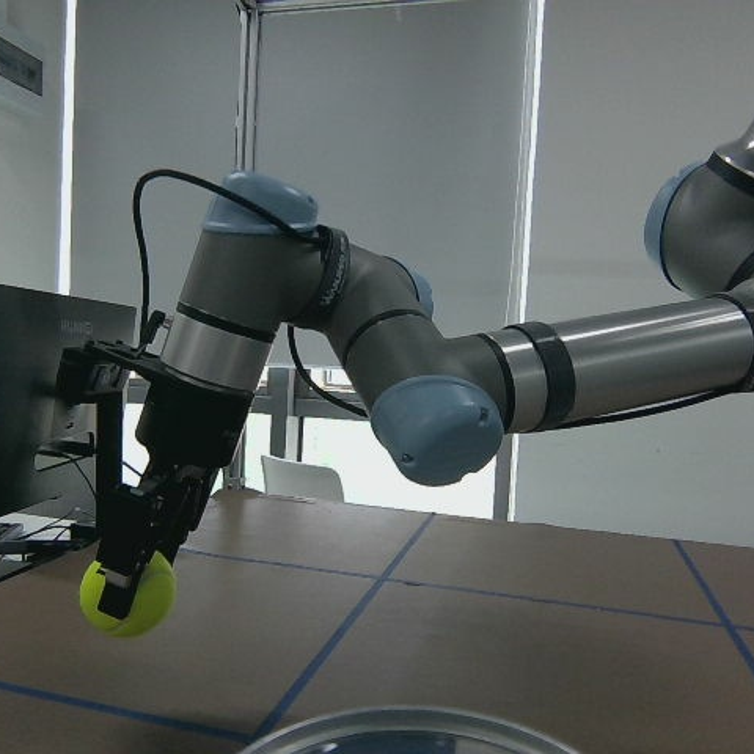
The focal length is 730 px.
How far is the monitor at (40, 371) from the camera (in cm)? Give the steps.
Real size ≈ 31.9 cm
Endpoints: (26, 510), (49, 292)
Size in pixels = √((49 - 26)² + (510 - 292)²) = 219 px
Depth = focal length · real size / size in pixels = 730 · 31.9 / 219 = 106.3 cm
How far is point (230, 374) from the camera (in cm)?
49.1
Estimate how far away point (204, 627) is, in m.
0.729
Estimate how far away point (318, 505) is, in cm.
128.8
